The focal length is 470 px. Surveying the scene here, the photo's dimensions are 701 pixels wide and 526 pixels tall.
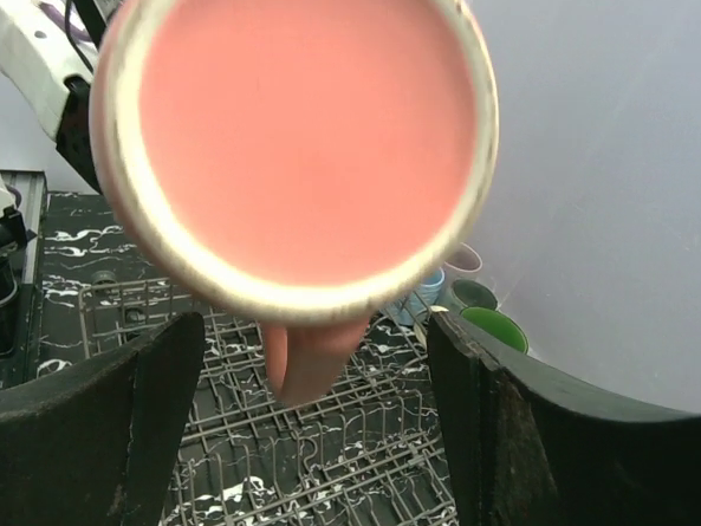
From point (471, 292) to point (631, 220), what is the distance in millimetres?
246

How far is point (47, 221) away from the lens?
0.717 meters

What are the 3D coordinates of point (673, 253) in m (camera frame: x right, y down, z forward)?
(0.422, -0.012, 0.611)

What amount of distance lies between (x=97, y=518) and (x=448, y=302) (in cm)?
66.7

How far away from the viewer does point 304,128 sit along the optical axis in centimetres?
6.6

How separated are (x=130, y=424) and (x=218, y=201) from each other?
0.056 metres

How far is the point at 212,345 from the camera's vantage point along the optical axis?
24.38 inches

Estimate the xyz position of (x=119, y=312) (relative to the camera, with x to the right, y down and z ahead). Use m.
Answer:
(-0.312, 0.067, 0.619)

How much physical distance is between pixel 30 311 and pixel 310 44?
0.658m

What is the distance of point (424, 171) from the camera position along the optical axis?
7.0 cm

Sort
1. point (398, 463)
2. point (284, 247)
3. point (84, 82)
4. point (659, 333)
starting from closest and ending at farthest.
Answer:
1. point (284, 247)
2. point (84, 82)
3. point (398, 463)
4. point (659, 333)

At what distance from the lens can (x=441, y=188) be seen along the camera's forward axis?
0.070m

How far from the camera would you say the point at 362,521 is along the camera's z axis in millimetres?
493

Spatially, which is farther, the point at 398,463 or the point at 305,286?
the point at 398,463

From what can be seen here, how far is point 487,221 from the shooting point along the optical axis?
0.888 metres

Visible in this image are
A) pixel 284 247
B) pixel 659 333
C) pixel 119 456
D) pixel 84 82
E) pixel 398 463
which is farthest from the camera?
pixel 659 333

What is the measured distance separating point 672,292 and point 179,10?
0.712 m

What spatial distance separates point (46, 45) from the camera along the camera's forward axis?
0.300m

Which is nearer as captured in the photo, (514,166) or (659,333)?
(659,333)

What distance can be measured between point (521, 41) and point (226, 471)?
80.8 centimetres

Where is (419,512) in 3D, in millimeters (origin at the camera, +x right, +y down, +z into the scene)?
(77, 279, 518)

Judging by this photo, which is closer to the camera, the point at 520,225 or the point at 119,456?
the point at 119,456

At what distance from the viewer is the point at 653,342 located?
0.633 m
